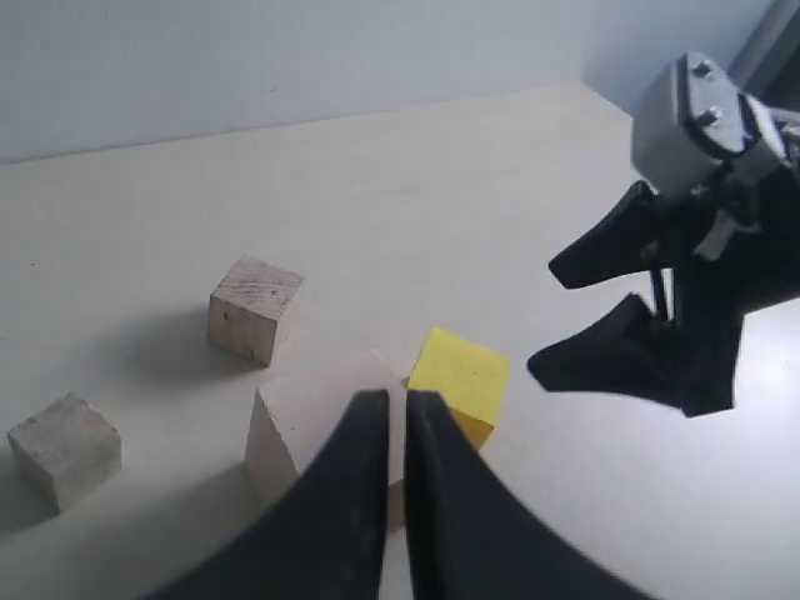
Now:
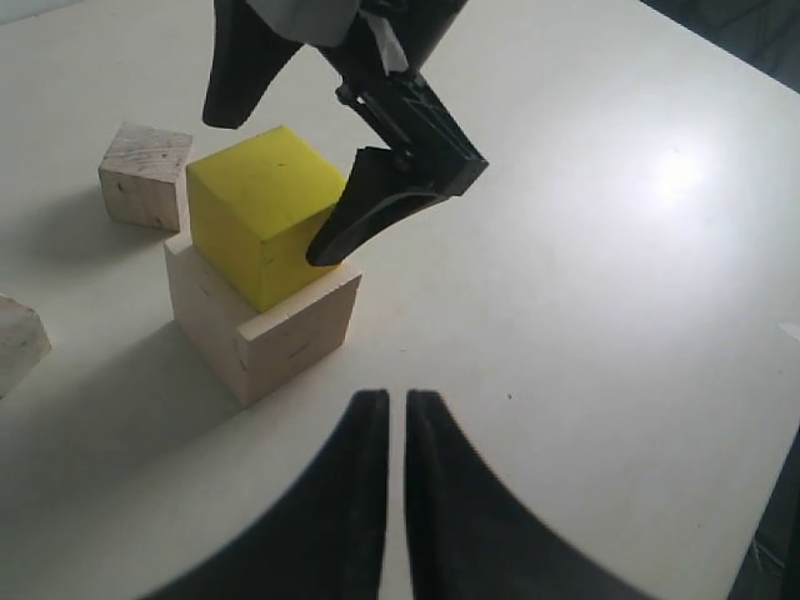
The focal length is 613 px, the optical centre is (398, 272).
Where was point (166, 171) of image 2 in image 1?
[272, 308]
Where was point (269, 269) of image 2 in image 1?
hidden
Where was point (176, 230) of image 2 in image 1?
[266, 364]
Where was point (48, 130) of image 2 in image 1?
[172, 246]
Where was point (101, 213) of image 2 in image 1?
[201, 334]
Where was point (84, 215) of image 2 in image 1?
[184, 334]
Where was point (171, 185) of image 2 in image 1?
[274, 322]
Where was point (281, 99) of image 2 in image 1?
[389, 249]
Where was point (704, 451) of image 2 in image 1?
out of view
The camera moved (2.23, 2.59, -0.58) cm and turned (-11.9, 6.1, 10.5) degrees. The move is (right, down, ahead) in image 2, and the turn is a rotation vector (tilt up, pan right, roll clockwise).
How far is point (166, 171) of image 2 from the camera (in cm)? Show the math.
Same point in image 1: (272, 308)
Lens distortion: small
With the camera's turn undone = (272, 308) rotated by (11.9, -6.1, -10.5) degrees = (199, 209)
Parallax in y = 209 - 171 = 38 px
Pixels from centre = 209 - 272 = -63 px
Depth = (focal length * move down - pixels from centre * move ahead) / parallax = (613 * 2.59 - (-63) * (-0.58)) / 38 = (1587.67 - 36.54) / 38 = 1551.13 / 38 = 40.8 cm
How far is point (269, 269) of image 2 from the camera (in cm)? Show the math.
Same point in image 1: hidden, so can't triangulate
Depth ~ 30.0 cm
